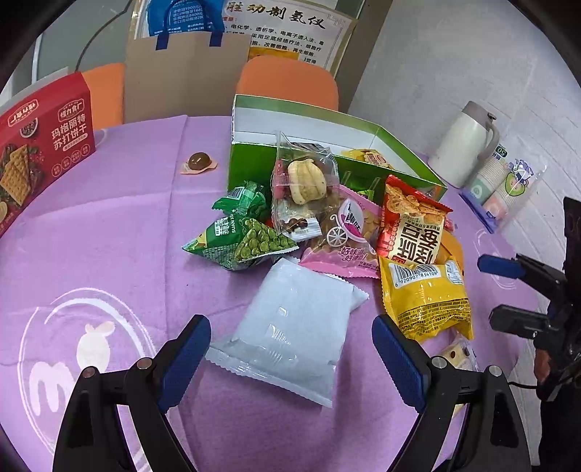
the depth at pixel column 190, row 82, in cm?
50.7 centimetres
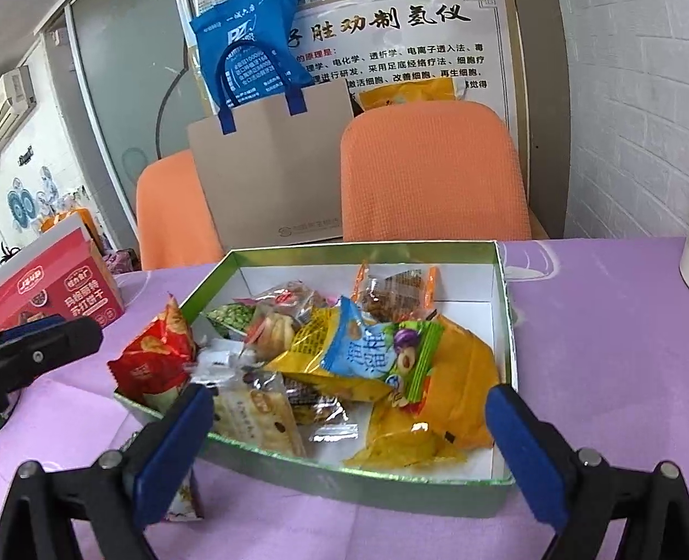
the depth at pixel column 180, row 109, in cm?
98.8 centimetres
